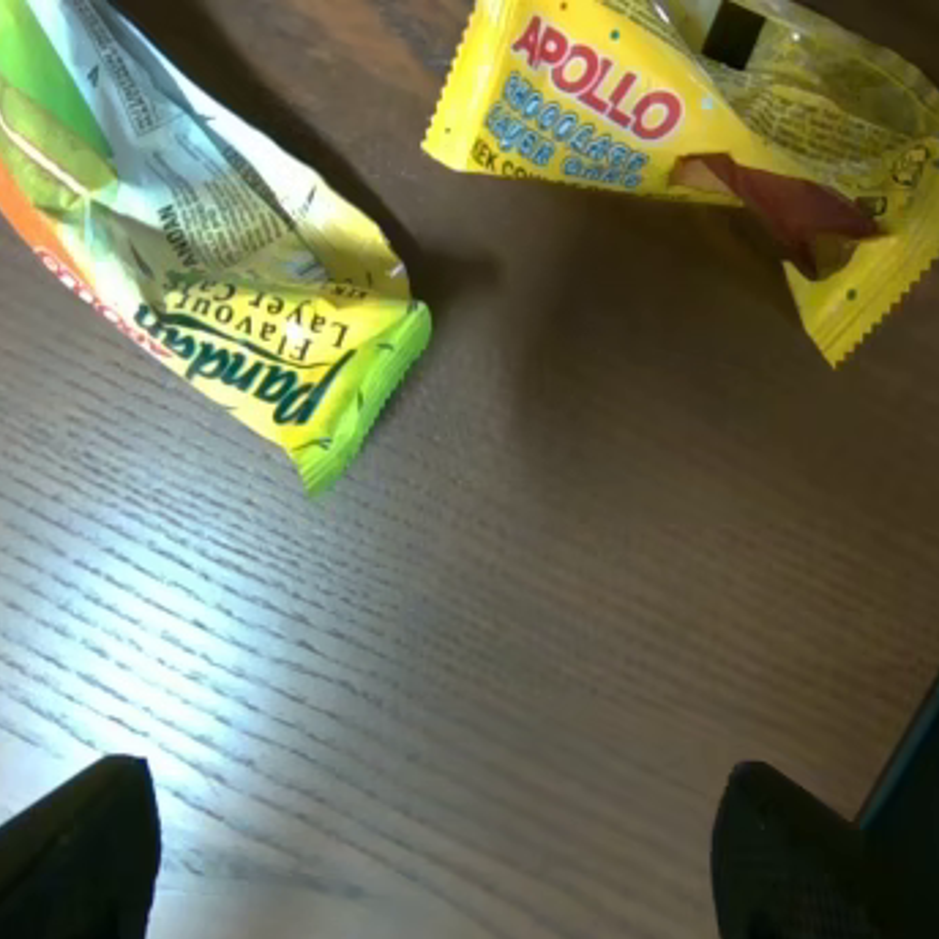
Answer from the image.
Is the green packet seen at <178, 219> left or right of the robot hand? left
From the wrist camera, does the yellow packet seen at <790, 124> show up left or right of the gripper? right
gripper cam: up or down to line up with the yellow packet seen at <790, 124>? up
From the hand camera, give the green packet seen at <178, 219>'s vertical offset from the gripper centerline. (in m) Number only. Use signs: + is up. 0.044
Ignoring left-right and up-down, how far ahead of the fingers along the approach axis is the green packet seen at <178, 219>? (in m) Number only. 0.108
